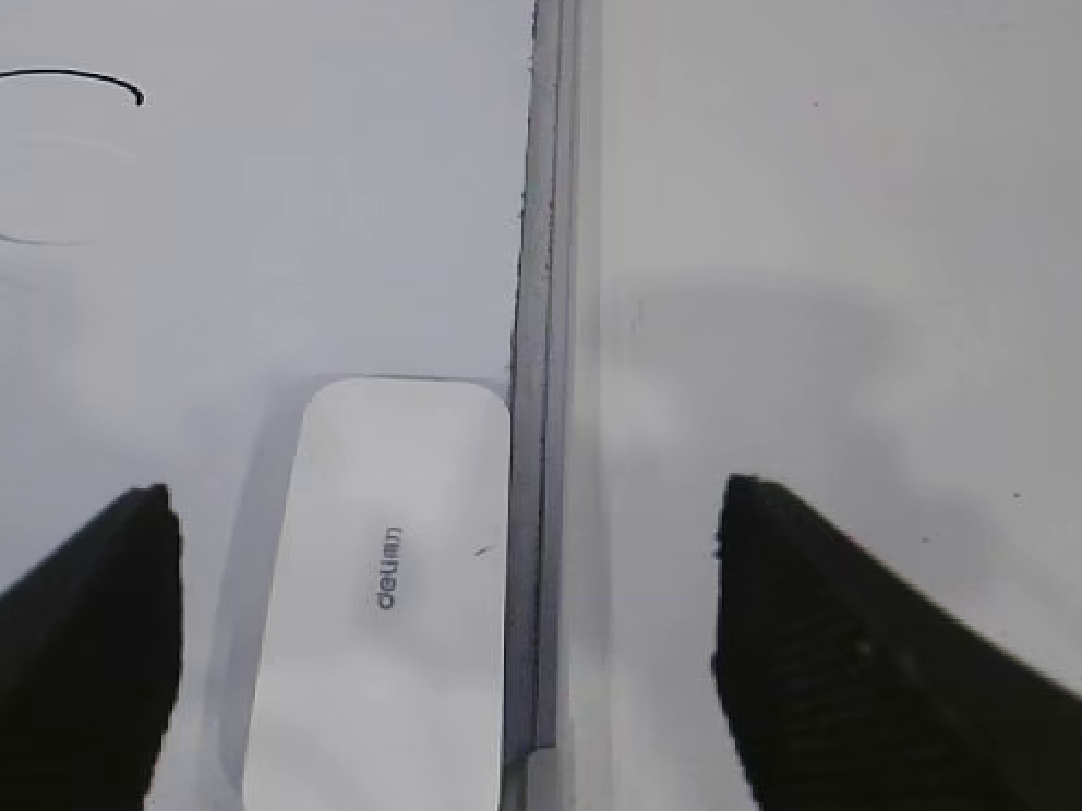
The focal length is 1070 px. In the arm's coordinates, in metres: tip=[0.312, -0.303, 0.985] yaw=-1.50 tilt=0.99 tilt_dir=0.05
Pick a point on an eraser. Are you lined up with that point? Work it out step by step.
Eraser: pixel (382, 618)
Spot straight below the gripper: (416, 792)
Offset right in the image ≈ -0.009 m
Offset up in the image ≈ 0.041 m
Image right, in the arm's axes = (cos(yaw), sin(yaw)) = (cos(-1.50), sin(-1.50)) = (0.071, -0.997)
Image up, in the arm's axes = (-sin(yaw), cos(yaw)) = (0.997, 0.071)
Move = offset right * image right + offset up * image up = -0.009 * (0.071, -0.997) + 0.041 * (0.997, 0.071) = (0.040, 0.012) m
Target = tip + move = (0.312, -0.303) + (0.040, 0.012) = (0.352, -0.291) m
Distance to move = sqrt(0.040^2 + 0.012^2) = 0.042 m
Lined up (within 0.02 m)? 0.042 >= 0.02, so no
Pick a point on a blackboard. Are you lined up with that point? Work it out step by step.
Blackboard: pixel (544, 238)
Spot straight below the gripper: (416, 792)
Offset right in the image ≈ 0.048 m
Offset up in the image ≈ 0.195 m
Image right, in the arm's axes = (cos(yaw), sin(yaw)) = (cos(-1.50), sin(-1.50)) = (0.071, -0.997)
Image up, in the arm's axes = (-sin(yaw), cos(yaw)) = (0.997, 0.071)
Move = offset right * image right + offset up * image up = 0.048 * (0.071, -0.997) + 0.195 * (0.997, 0.071) = (0.198, -0.034) m
Target = tip + move = (0.312, -0.303) + (0.198, -0.034) = (0.510, -0.337) m
Distance to move = sqrt(0.198^2 + (-0.034)^2) = 0.201 m
Lined up (within 0.02 m)? 0.201 >= 0.02, so no
